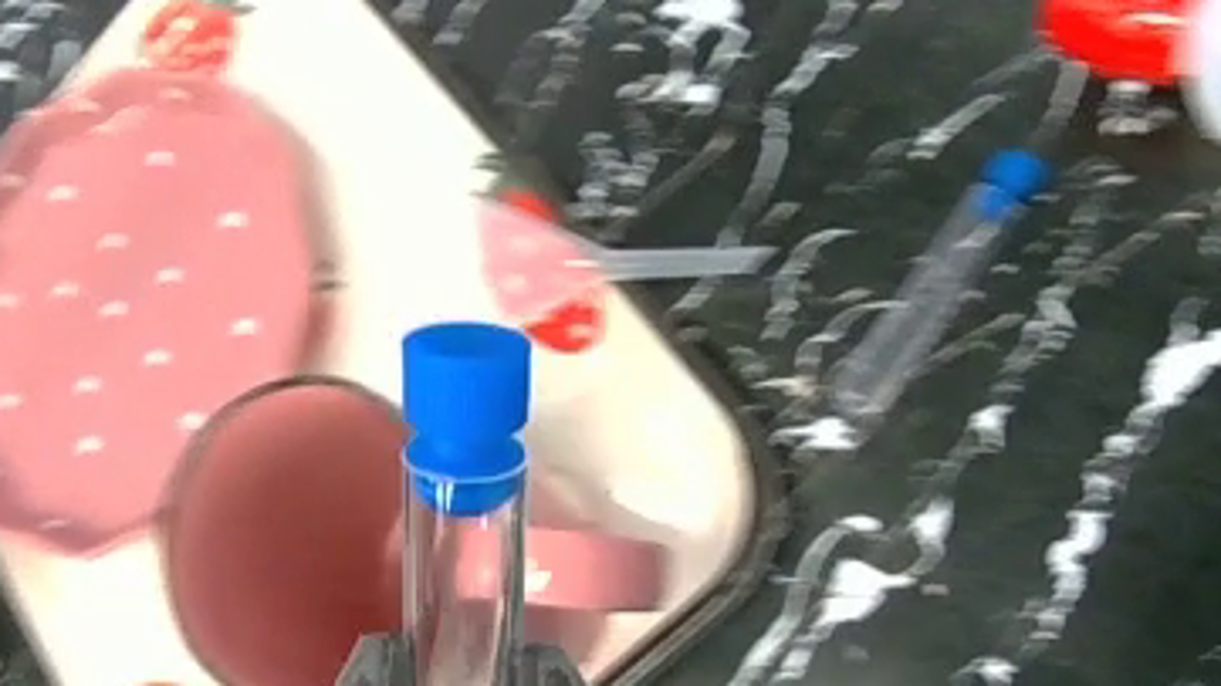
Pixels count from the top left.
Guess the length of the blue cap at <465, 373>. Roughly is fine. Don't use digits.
two centimetres
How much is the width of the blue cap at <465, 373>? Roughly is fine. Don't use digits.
one centimetre
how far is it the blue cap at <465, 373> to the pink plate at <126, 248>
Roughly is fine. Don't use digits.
forty-four centimetres
